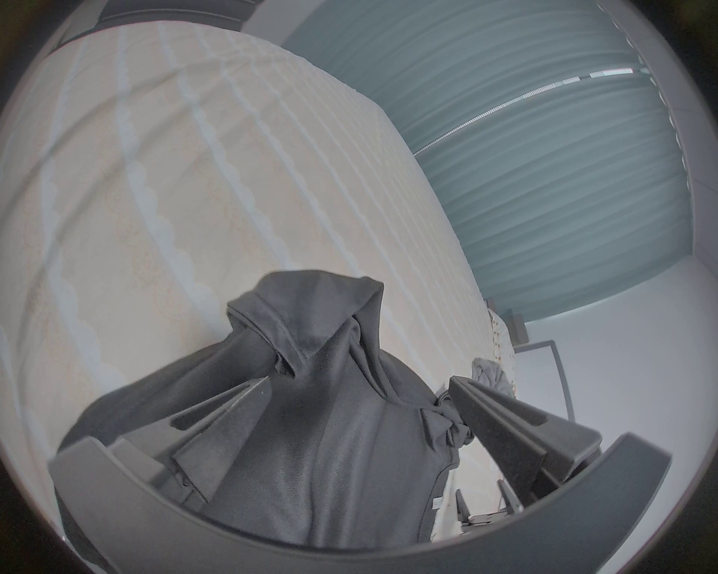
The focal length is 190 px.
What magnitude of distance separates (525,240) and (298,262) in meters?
1.619

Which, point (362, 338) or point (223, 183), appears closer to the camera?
point (223, 183)

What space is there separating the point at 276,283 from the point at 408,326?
21.1cm

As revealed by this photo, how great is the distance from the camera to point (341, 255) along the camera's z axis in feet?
0.723

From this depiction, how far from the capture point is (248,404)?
7.1cm

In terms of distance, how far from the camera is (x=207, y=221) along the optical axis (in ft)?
0.387

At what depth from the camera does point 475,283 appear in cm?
109.7

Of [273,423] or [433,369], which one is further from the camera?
[433,369]

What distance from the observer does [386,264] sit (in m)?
0.291

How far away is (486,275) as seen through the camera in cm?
139.7

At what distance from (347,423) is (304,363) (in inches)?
2.85

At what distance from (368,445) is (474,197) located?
149.6cm

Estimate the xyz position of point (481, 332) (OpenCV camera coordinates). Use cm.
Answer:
(56.5, 20.8, 78.3)

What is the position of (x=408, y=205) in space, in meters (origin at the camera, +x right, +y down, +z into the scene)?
(0.135, -0.216, 0.483)

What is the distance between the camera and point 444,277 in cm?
53.2

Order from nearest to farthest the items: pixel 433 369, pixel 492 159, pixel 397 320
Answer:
pixel 397 320, pixel 433 369, pixel 492 159

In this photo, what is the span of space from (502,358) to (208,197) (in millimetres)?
1317

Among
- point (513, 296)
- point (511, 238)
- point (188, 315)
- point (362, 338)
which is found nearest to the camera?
point (188, 315)

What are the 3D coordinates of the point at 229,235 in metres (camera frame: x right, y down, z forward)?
(-0.098, -0.039, 0.129)

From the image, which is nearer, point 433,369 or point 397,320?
point 397,320

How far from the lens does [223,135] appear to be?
5.37 inches

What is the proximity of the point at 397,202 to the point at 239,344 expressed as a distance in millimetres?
423

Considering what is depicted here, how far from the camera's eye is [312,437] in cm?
12.4
